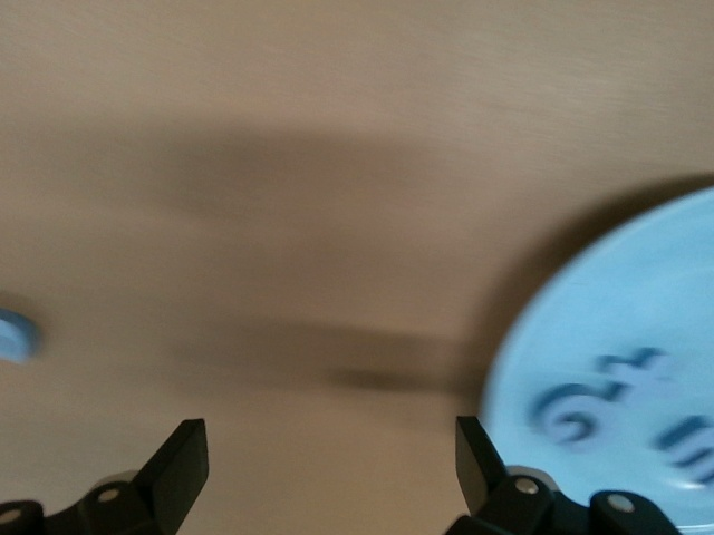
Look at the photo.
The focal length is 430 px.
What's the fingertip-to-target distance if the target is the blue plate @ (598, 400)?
Around 12.1 centimeters, I'd say.
